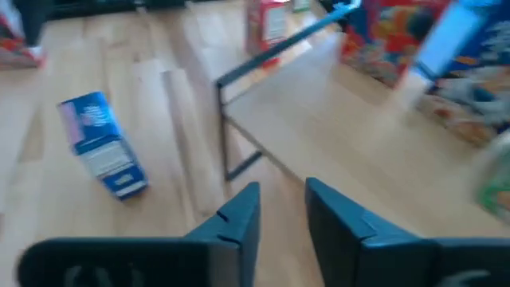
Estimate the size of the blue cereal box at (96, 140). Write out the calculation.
True size ≈ 13.0 cm
Opposite edges: (75, 98), (126, 197)
Size in the image = sqrt((126 - 75)^2 + (197 - 98)^2) = 111 px
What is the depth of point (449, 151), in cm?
23.5
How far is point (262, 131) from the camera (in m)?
0.234
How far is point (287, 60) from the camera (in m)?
0.521
